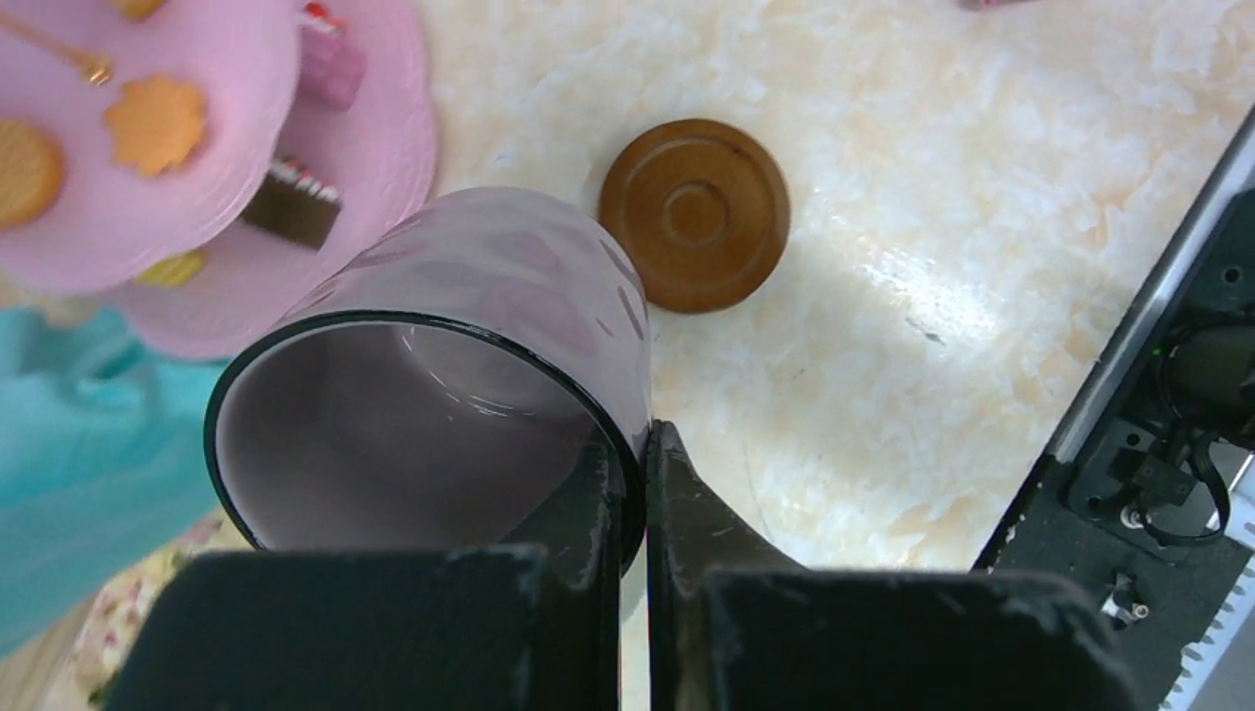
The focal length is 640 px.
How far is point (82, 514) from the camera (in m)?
0.280
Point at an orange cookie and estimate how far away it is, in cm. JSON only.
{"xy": [33, 163], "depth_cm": 27.8}
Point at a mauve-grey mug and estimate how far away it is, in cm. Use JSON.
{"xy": [407, 414], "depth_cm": 17.2}
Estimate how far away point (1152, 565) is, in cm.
34.7
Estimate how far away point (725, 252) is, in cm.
36.2
